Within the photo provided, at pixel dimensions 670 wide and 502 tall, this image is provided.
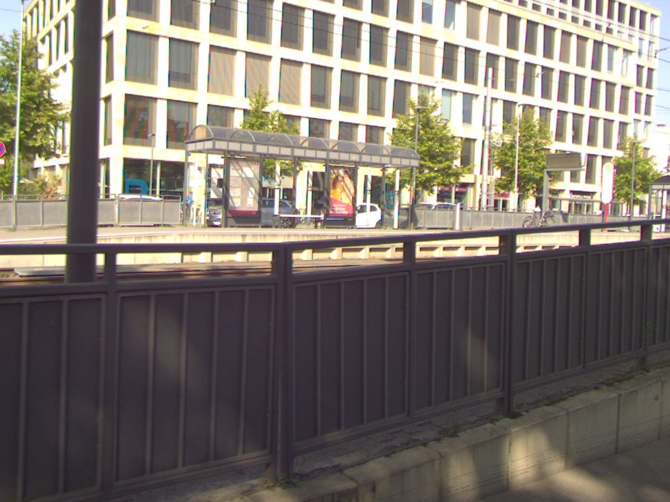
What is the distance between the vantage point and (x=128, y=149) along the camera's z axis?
1358 inches

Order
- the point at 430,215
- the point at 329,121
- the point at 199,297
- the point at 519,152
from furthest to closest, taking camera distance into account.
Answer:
the point at 519,152 → the point at 329,121 → the point at 430,215 → the point at 199,297

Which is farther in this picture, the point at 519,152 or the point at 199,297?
the point at 519,152

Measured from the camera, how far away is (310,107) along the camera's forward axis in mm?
42883

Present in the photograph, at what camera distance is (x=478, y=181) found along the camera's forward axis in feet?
150

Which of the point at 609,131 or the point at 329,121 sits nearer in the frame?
the point at 329,121

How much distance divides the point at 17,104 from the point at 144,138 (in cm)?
1191

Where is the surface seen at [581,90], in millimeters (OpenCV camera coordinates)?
(24659, -15787, 64410)

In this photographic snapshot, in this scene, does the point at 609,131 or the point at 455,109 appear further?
the point at 609,131

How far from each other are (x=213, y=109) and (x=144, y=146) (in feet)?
18.8

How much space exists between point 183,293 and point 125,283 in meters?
4.37

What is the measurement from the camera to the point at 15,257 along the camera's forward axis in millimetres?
11262

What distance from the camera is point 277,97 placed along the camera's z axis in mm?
41173

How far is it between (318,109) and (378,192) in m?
21.7

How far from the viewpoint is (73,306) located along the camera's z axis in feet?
16.6

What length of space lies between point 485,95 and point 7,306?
44321 mm

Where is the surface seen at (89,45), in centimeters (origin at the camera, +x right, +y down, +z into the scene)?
(-84, -68, 193)

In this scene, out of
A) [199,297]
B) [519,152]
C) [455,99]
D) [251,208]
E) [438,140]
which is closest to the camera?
[199,297]

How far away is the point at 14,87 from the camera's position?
2345 cm

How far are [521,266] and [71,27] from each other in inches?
300

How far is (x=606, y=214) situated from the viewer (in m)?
33.7

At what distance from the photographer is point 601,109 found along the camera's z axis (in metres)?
66.6

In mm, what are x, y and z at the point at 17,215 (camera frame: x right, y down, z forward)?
(-8558, -903, 15057)
